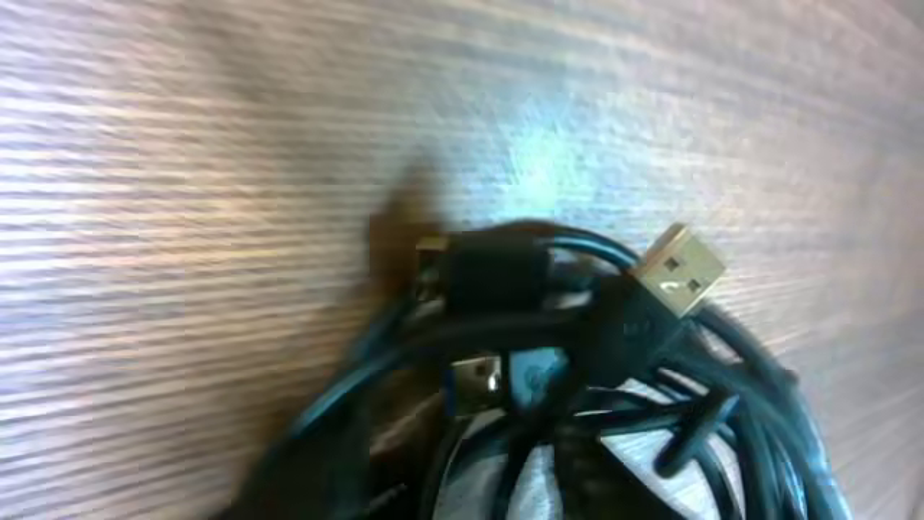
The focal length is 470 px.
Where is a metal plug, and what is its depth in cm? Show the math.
Location: (679, 272)
Edges: (654, 244), (704, 294)
Size in the image = √((704 - 654)² + (294 - 244)²) = 71 px
True size ≈ 1.2 cm
Distance = focal length · true size / size in the image = 470 · 1.2 / 71 = 7.9 cm
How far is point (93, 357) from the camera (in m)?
0.07
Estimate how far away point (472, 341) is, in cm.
8.7
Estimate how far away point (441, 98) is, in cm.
9.3
